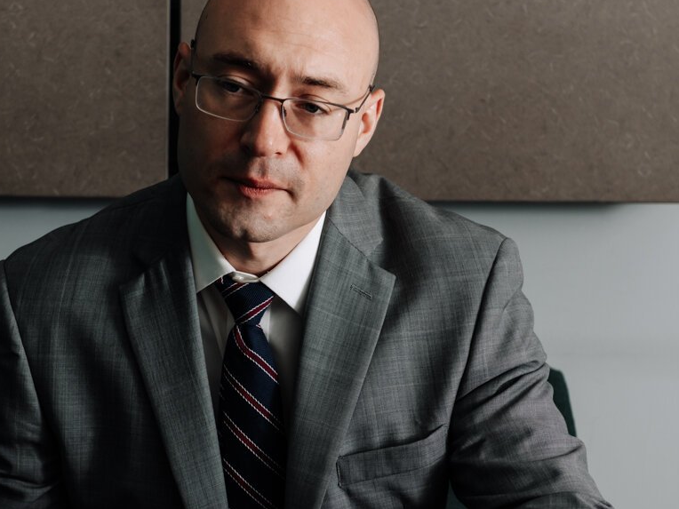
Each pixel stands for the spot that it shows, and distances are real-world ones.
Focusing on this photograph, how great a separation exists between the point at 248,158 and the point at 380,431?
1.26ft

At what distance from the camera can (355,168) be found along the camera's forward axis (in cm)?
204

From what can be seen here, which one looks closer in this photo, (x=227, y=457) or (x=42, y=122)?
(x=227, y=457)

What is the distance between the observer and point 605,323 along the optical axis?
231 cm

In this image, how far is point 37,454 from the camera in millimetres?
1596

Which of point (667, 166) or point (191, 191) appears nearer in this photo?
point (191, 191)

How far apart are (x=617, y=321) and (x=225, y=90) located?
3.39 feet

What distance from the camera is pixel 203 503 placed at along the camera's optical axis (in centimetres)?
151

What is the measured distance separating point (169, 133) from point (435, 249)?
0.62m

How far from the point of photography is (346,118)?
160cm

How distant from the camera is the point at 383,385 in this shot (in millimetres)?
1596

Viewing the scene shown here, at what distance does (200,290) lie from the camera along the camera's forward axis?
167 cm

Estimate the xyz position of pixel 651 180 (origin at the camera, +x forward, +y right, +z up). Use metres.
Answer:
(2.19, 0.53, 0.12)

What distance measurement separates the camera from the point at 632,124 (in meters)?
2.18

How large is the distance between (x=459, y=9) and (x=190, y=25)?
0.45 metres

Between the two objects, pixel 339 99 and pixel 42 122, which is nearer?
pixel 339 99

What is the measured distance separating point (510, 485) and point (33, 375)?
2.06ft

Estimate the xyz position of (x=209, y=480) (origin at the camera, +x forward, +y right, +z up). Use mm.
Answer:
(1512, -160, -277)

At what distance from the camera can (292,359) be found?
1.63 metres

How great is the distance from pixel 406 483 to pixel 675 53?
3.23 feet

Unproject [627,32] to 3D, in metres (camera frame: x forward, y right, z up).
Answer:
(2.16, 0.48, 0.37)
